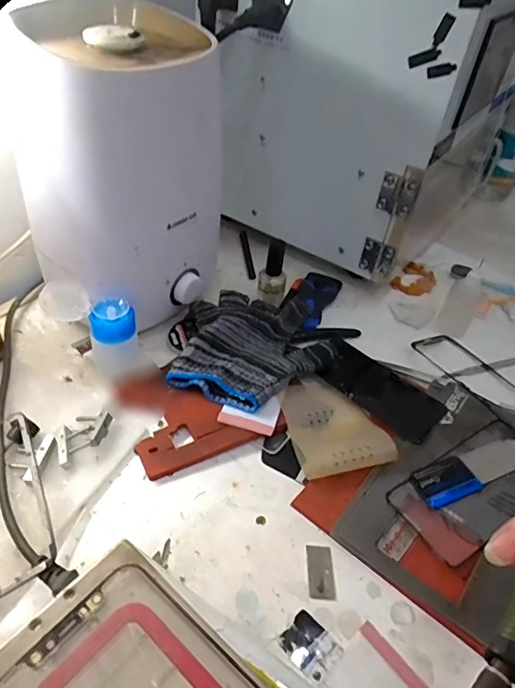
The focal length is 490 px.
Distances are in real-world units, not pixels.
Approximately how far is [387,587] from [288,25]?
1.717ft

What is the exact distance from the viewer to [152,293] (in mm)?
482

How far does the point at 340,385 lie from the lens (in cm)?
48.5

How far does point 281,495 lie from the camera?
40.4 cm

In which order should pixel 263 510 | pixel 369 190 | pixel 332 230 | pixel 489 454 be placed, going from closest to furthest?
pixel 263 510 < pixel 489 454 < pixel 369 190 < pixel 332 230

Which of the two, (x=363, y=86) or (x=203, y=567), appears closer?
(x=203, y=567)

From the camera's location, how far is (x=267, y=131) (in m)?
0.58

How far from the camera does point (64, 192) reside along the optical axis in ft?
1.31

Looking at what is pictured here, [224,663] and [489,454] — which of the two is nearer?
[224,663]

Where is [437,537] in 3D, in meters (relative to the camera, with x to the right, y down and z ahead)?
(0.146, 0.157, 0.402)

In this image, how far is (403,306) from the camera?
0.61 metres

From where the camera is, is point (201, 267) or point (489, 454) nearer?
point (489, 454)

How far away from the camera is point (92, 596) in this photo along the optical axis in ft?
0.62

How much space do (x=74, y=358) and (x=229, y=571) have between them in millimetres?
260

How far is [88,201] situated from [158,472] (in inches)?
9.06

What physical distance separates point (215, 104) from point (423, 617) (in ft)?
1.48

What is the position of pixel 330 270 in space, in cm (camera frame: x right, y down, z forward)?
(9.2, -9.2, 62.7)

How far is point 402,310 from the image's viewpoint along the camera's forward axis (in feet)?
1.97

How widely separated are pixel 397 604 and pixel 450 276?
0.43 meters

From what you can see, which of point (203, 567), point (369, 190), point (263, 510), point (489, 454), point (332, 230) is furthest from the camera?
point (332, 230)

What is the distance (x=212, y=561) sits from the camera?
14.12 inches

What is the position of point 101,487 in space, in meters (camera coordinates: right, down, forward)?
(-0.124, 0.115, 0.389)

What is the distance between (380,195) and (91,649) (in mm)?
493
